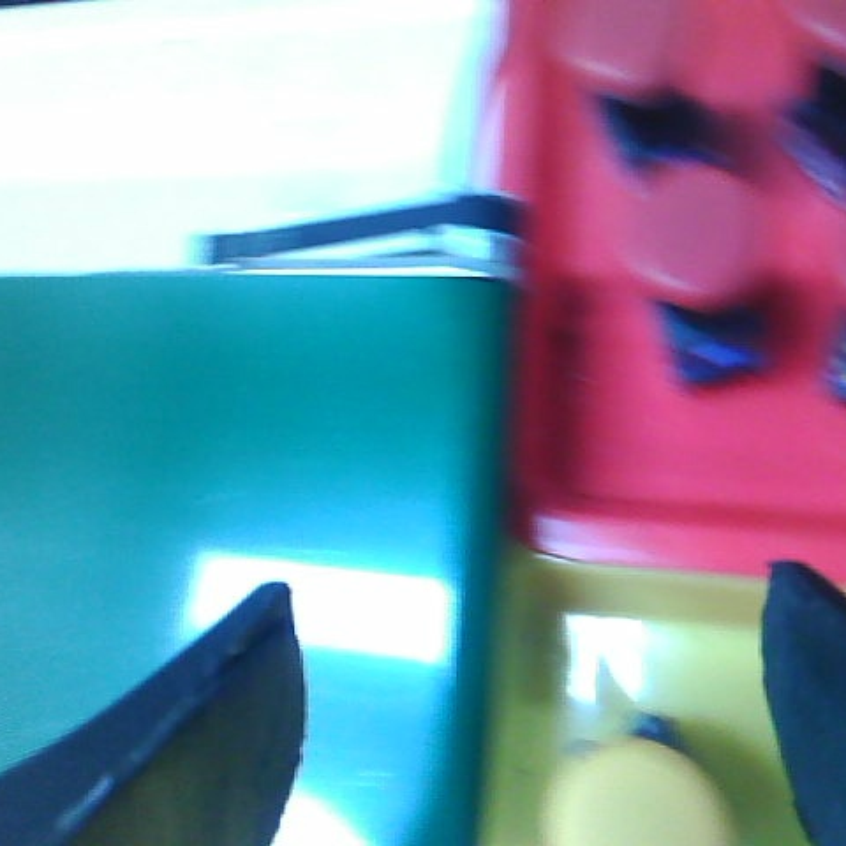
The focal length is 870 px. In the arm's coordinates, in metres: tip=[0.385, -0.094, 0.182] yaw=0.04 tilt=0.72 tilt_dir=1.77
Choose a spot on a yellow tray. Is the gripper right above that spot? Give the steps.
Yellow tray: pixel (672, 638)
Spot straight below the gripper: (622, 685)
Error right in the picture ≈ 0.017 m
Error up in the picture ≈ 0.013 m
Picture right, in the arm's axes = (cos(yaw), sin(yaw)) = (cos(0.04), sin(0.04)) = (0.999, 0.040)
Picture up, in the arm's axes = (-sin(yaw), cos(yaw)) = (-0.040, 0.999)
Move = error right · picture right + error up · picture up = 0.017 · (0.999, 0.040) + 0.013 · (-0.040, 0.999) = (0.016, 0.014) m
Target = tip + move = (0.385, -0.094) + (0.016, 0.014) = (0.401, -0.080) m
Length of the move = √(0.016² + 0.014²) = 0.021 m
Lined up (within 0.02 m)? 0.021 ≥ 0.02, so no
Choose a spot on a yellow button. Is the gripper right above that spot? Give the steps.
Yellow button: pixel (631, 792)
Spot straight below the gripper: (622, 685)
Error right in the picture ≈ 0.006 m
Error up in the picture ≈ -0.024 m
Picture right, in the arm's axes = (cos(yaw), sin(yaw)) = (cos(0.04), sin(0.04)) = (0.999, 0.040)
Picture up, in the arm's axes = (-sin(yaw), cos(yaw)) = (-0.040, 0.999)
Move = error right · picture right + error up · picture up = 0.006 · (0.999, 0.040) + (-0.024) · (-0.040, 0.999) = (0.007, -0.024) m
Target = tip + move = (0.385, -0.094) + (0.007, -0.024) = (0.392, -0.118) m
Length of the move = √(0.007² + (-0.024)²) = 0.025 m
Lined up (within 0.02 m)? 0.025 ≥ 0.02, so no
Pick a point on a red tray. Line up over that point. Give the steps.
Red tray: pixel (640, 471)
Spot straight below the gripper: (622, 685)
Error right in the picture ≈ 0.011 m
Error up in the picture ≈ 0.067 m
Picture right, in the arm's axes = (cos(yaw), sin(yaw)) = (cos(0.04), sin(0.04)) = (0.999, 0.040)
Picture up, in the arm's axes = (-sin(yaw), cos(yaw)) = (-0.040, 0.999)
Move = error right · picture right + error up · picture up = 0.011 · (0.999, 0.040) + 0.067 · (-0.040, 0.999) = (0.008, 0.067) m
Target = tip + move = (0.385, -0.094) + (0.008, 0.067) = (0.393, -0.027) m
Length of the move = √(0.008² + 0.067²) = 0.067 m
Lined up already (within 0.02 m)? 0.067 ≥ 0.02, so no
